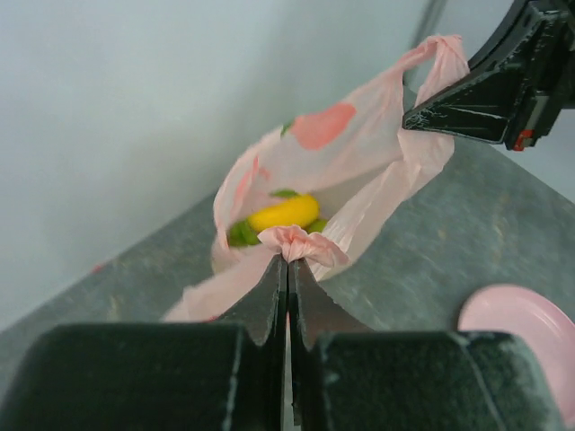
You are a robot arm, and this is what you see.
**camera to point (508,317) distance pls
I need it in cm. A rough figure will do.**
56

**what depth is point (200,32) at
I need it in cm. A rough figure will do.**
41

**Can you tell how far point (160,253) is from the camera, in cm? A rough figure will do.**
58

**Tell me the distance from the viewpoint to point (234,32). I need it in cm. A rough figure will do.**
44

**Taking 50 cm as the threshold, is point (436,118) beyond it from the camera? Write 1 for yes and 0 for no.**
0

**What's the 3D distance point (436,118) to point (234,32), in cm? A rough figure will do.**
29

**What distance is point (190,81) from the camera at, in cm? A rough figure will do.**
45

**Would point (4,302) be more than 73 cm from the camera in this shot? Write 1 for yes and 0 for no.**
0

